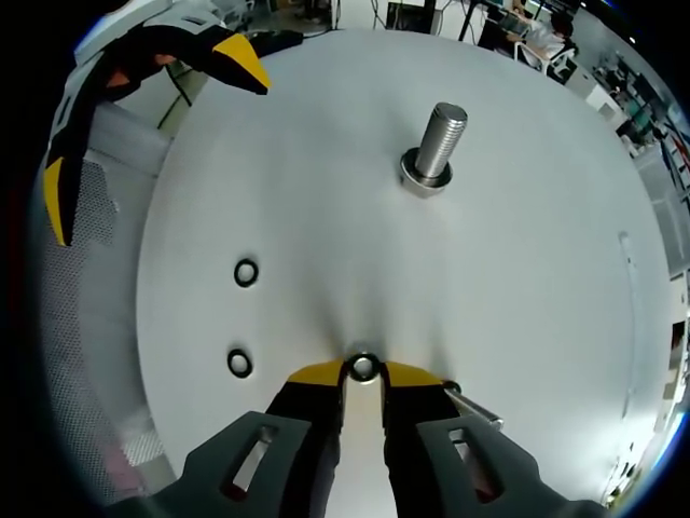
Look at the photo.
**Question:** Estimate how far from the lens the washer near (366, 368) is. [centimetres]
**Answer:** The washer near (366, 368) sits about 11.7 centimetres away.

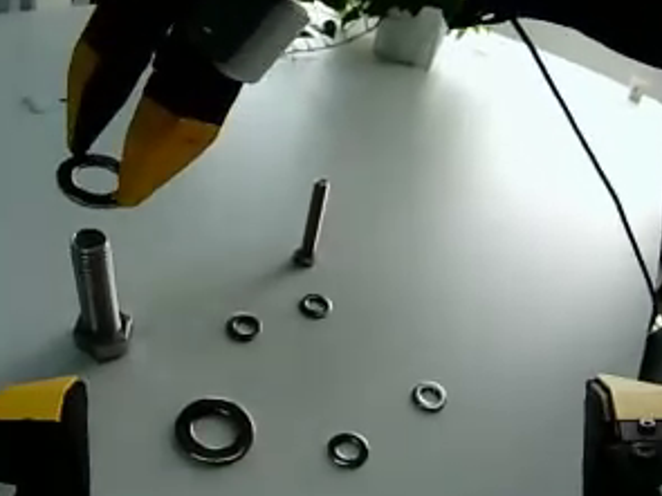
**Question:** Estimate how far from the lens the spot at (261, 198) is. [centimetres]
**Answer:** The spot at (261, 198) sits about 37.8 centimetres away.

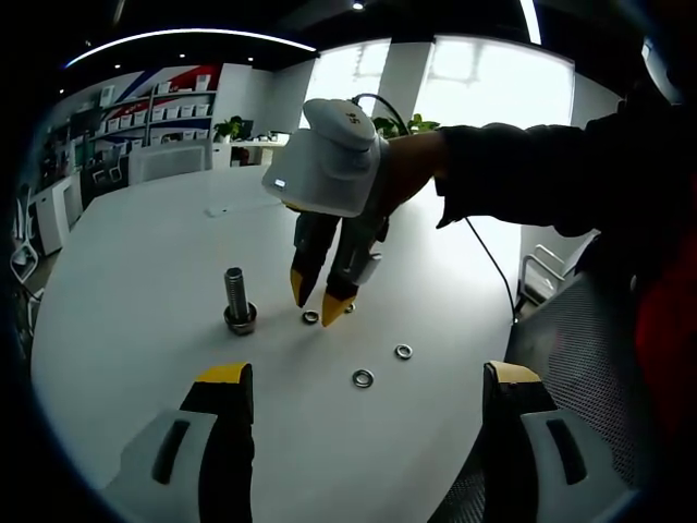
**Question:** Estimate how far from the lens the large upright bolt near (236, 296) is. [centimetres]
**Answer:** The large upright bolt near (236, 296) sits about 18.8 centimetres away.

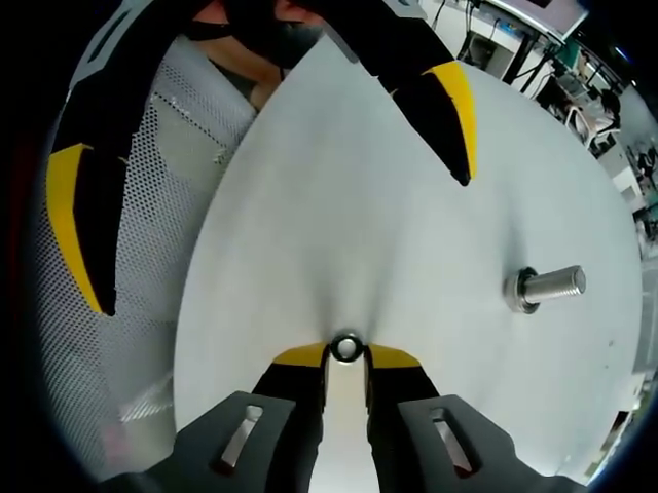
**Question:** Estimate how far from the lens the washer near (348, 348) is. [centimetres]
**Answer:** The washer near (348, 348) sits about 11.9 centimetres away.

